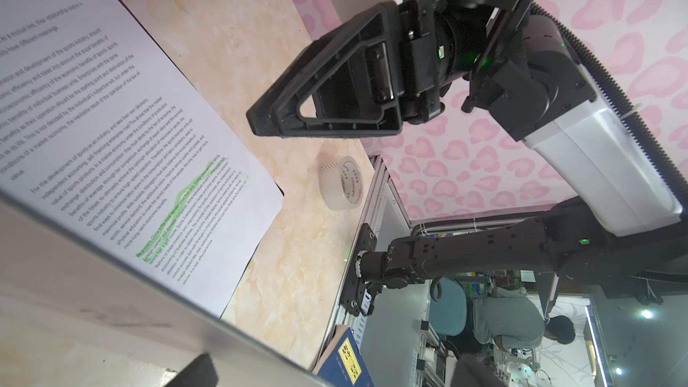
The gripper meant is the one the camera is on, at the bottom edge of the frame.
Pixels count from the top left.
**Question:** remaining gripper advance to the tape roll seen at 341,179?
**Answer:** 15.6 in

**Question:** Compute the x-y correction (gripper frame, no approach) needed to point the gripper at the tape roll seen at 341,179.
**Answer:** 0.8 in right; 2.2 in down

